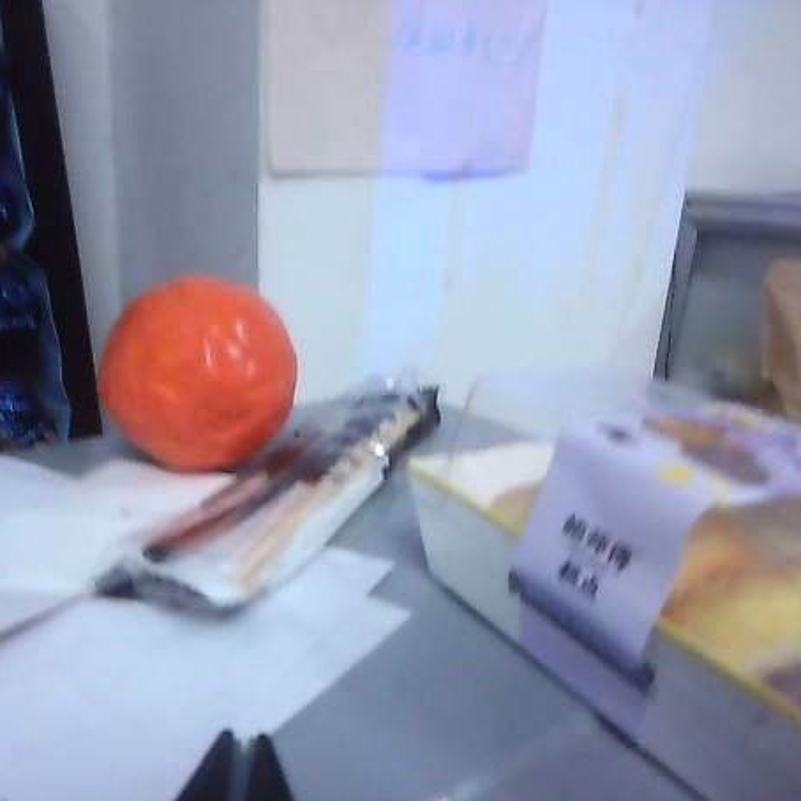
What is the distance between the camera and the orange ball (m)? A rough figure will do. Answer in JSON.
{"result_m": 0.28}
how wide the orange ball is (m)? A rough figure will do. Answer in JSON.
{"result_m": 0.07}
